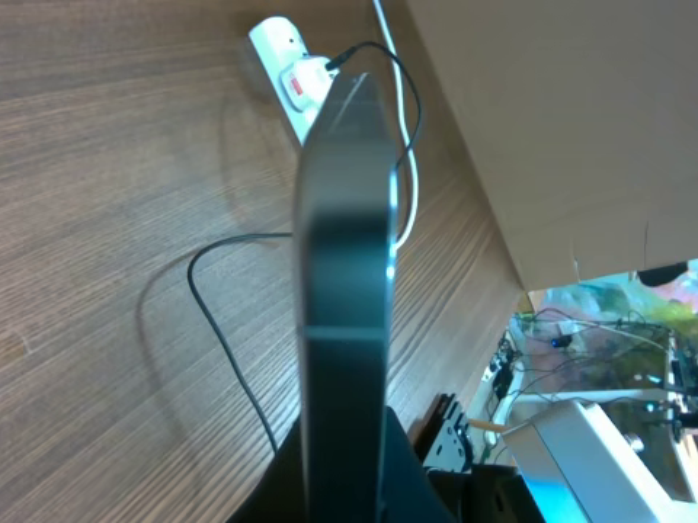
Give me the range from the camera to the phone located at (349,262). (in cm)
5.1
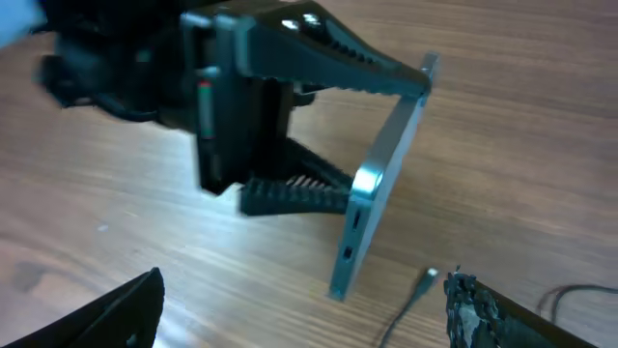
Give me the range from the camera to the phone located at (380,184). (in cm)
9.6
